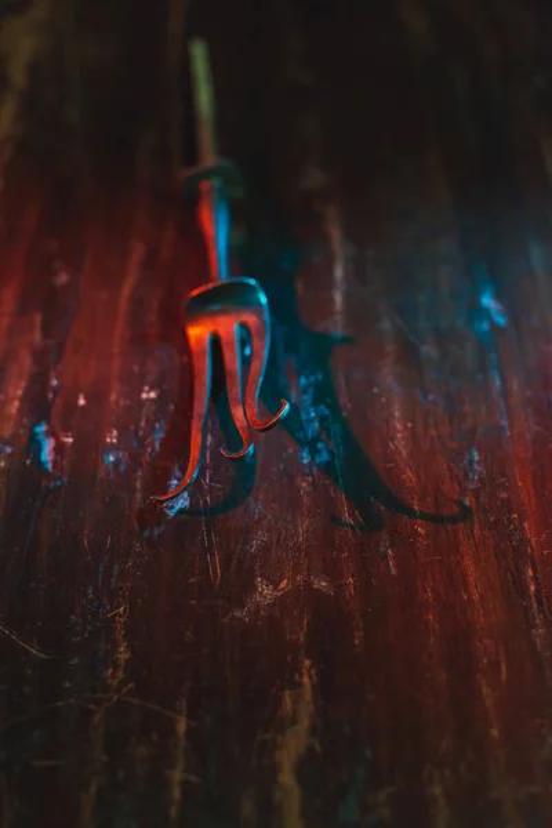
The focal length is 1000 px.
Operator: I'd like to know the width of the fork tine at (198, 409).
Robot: 4 mm
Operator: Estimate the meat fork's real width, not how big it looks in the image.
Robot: 22 mm
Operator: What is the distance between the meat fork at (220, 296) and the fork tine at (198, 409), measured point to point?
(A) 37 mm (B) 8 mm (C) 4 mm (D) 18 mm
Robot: (A)
